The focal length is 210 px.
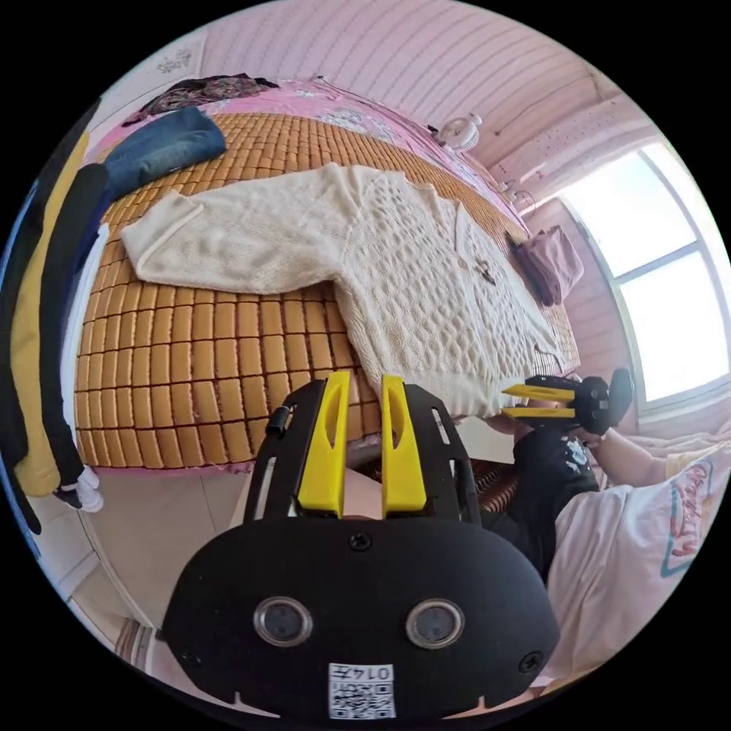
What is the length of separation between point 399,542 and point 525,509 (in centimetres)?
44.2

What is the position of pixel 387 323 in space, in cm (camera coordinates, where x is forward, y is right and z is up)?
(25.2, 2.4, 6.0)

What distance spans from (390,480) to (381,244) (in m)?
0.308

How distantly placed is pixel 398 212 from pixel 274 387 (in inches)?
14.61

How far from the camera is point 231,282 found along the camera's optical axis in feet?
0.602

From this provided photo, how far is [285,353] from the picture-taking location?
0.665 ft

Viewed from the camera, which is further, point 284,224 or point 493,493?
point 493,493

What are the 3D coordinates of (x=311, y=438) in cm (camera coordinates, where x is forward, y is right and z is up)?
(8.1, -2.2, -2.5)

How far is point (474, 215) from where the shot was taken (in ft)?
1.752

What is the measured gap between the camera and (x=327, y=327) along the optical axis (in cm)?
22.7

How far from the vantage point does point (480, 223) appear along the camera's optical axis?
20.90 inches

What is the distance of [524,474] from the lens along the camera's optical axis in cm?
36.6

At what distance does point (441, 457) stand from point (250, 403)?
171 mm

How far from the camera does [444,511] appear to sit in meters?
0.056

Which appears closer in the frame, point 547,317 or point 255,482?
point 255,482

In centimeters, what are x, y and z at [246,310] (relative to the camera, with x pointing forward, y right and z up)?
(19.1, -12.3, 6.4)

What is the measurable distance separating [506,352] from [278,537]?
45.8 centimetres

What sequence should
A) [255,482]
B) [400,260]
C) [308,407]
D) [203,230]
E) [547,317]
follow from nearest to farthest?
1. [255,482]
2. [308,407]
3. [203,230]
4. [400,260]
5. [547,317]

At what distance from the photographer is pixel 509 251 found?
59.5cm

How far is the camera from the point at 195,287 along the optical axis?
16.7 cm

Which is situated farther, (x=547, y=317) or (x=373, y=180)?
(x=547, y=317)

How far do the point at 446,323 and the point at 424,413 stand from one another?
24.3 cm

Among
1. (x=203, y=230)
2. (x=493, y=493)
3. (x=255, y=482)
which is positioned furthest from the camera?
(x=493, y=493)
